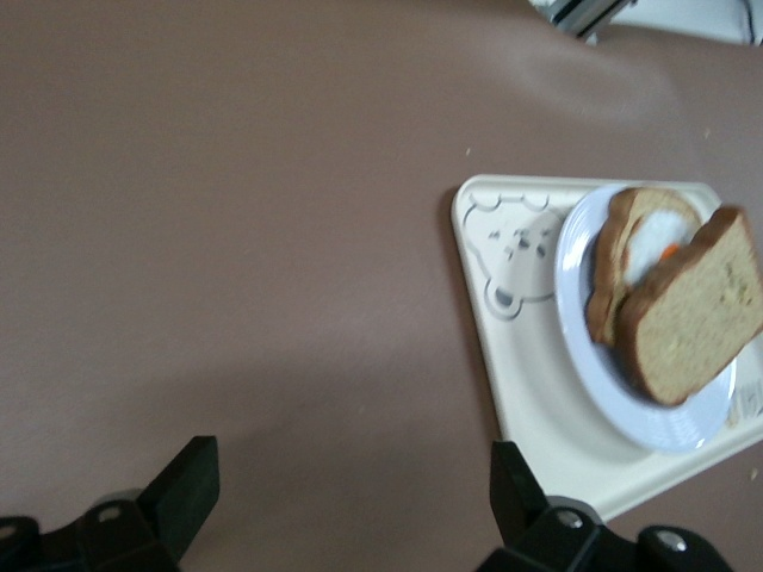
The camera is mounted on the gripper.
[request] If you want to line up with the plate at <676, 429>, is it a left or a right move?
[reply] right
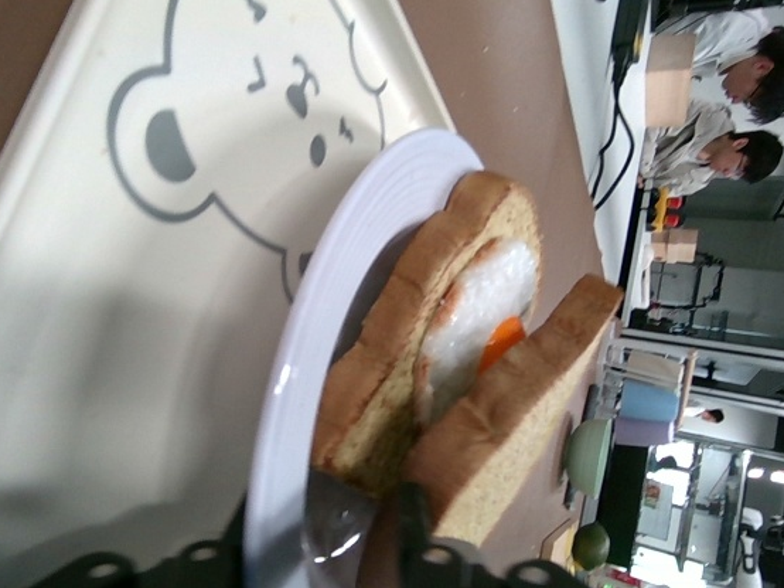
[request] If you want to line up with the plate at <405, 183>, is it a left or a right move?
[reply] right
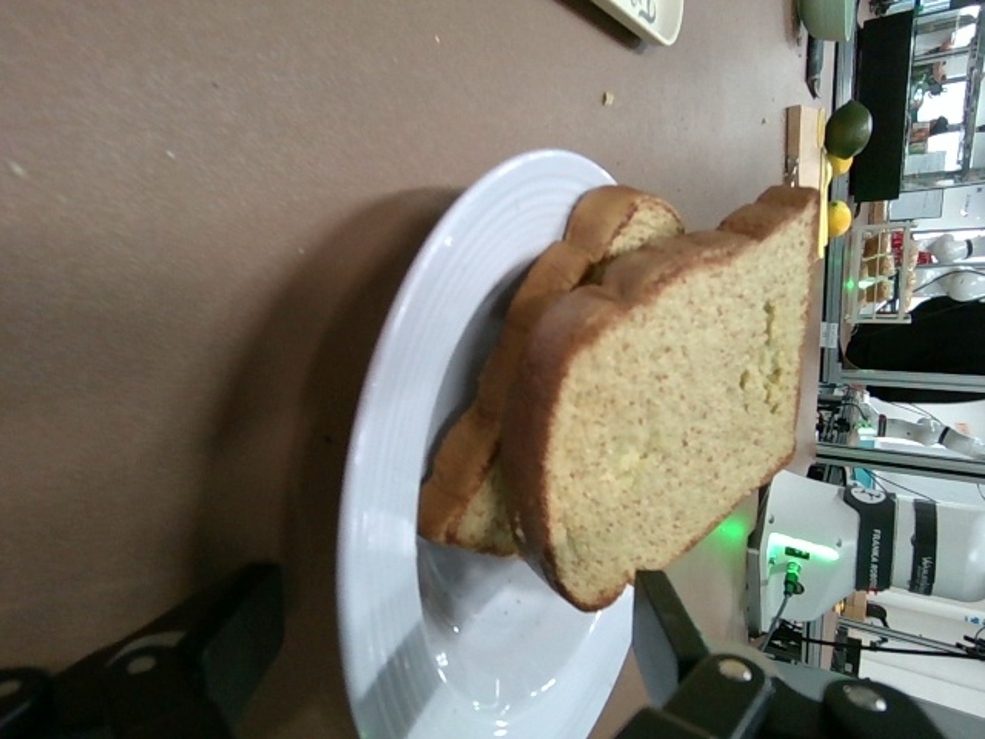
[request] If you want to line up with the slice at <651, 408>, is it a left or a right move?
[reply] right
